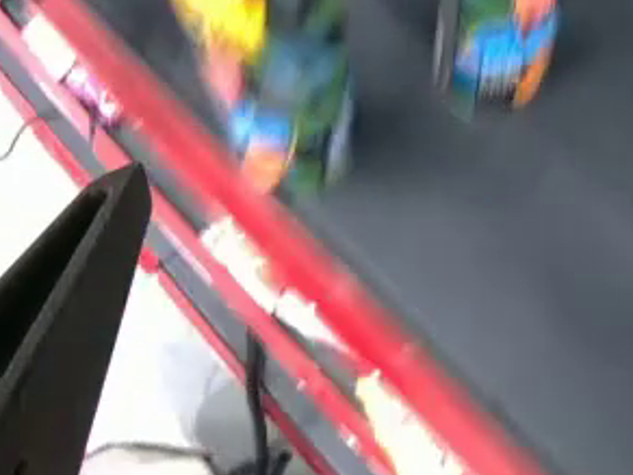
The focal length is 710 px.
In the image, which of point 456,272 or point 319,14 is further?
point 456,272

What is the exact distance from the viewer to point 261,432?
3.813 ft

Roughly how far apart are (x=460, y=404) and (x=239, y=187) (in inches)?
6.58

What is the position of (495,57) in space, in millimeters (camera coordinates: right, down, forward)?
(90, -91, 352)

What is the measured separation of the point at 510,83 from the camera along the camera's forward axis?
1.219 ft

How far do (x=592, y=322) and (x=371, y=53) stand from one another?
20.0 cm

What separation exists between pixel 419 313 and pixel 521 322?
1.92 inches

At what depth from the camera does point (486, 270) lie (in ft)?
1.154

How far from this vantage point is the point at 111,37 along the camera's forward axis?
0.451 meters

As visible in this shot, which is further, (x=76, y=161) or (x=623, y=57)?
(x=76, y=161)

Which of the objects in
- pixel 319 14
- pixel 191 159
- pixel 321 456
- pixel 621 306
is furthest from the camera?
pixel 321 456

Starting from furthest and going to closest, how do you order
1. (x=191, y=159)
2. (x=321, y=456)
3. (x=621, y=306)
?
(x=321, y=456) → (x=191, y=159) → (x=621, y=306)

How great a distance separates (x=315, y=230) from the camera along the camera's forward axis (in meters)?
0.370

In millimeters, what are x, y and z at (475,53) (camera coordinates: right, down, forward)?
(80, -93, 352)

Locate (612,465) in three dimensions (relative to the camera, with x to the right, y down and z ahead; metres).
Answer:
(0.128, 0.099, 0.305)

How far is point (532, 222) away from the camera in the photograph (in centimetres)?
36.2

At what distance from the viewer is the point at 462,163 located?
381 mm

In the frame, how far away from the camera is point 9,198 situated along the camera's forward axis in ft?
4.694

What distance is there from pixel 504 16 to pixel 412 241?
118 millimetres

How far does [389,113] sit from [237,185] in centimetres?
9.4

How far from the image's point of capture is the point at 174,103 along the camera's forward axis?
0.425m

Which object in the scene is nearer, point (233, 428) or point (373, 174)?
point (373, 174)

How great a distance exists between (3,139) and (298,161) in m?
1.296
